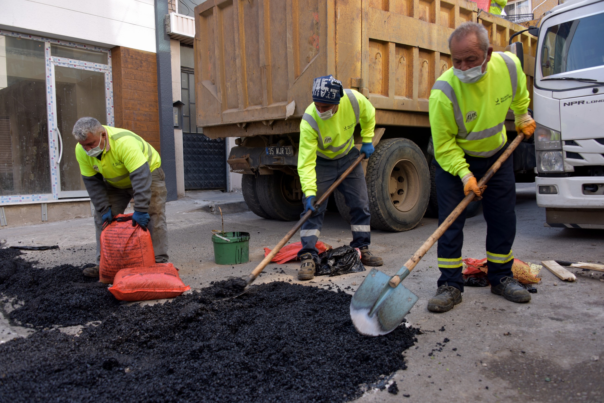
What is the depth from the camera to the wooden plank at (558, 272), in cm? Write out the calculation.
Edge pixels: (544, 261), (572, 281)
Physical span across the view ≈ 27.5 cm
Span in pixels = sqrt((572 - 544)^2 + (281 - 261)^2) = 34 px
Focal length ≈ 420 px
Distance = focal length * physical span / span in pixels = 420 * 27.5 / 34 = 339.7 cm
